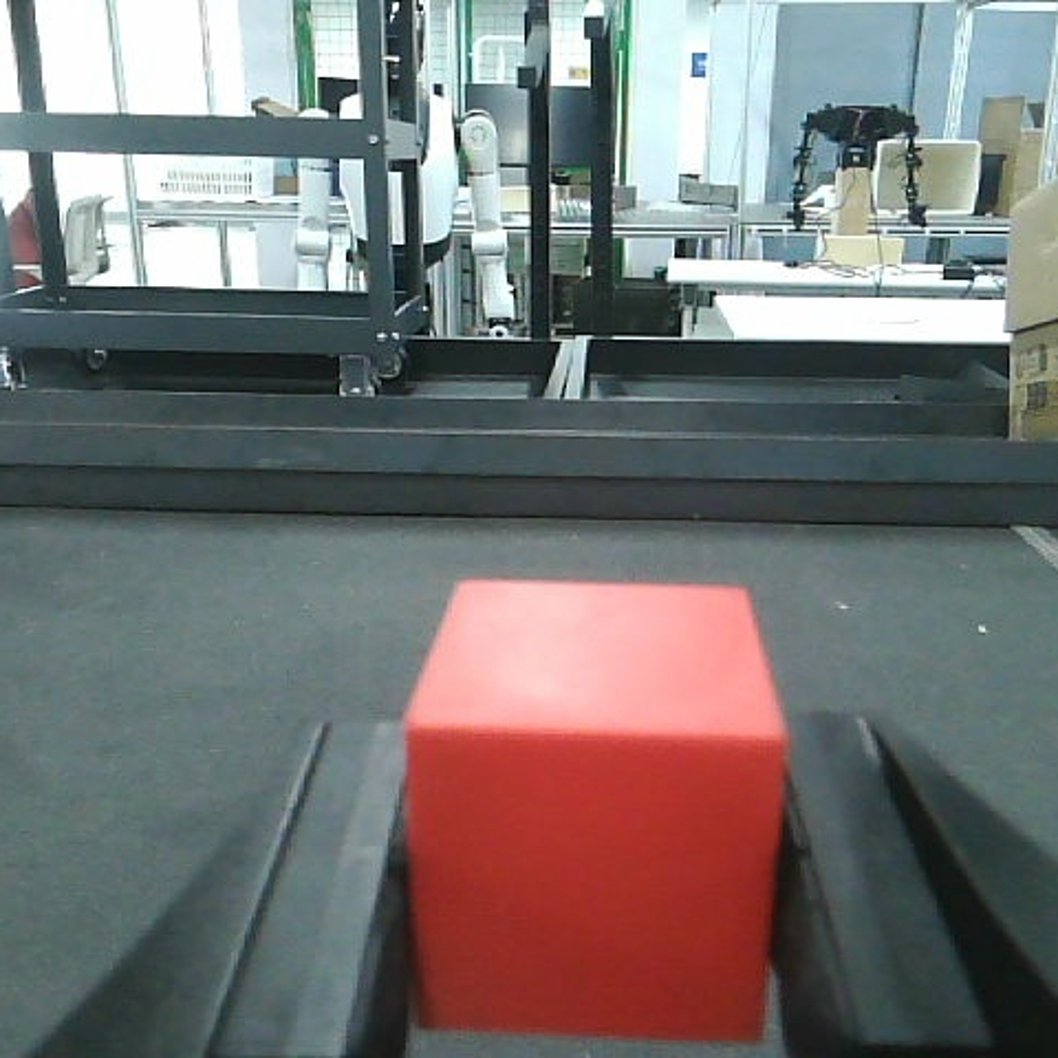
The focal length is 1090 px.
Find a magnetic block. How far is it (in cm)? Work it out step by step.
Pixel: (596, 726)
Opposite edges: (408, 805), (778, 815)
Size in pixels = √((778 - 408)² + (815 - 805)²) = 370 px
Actual size ≈ 3.1 cm
Distance = focal length × actual size / size in pixels = 1090 × 3.1 / 370 = 9.1 cm
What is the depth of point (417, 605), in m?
0.795
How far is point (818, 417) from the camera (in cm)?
122.7
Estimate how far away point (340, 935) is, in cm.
8.1
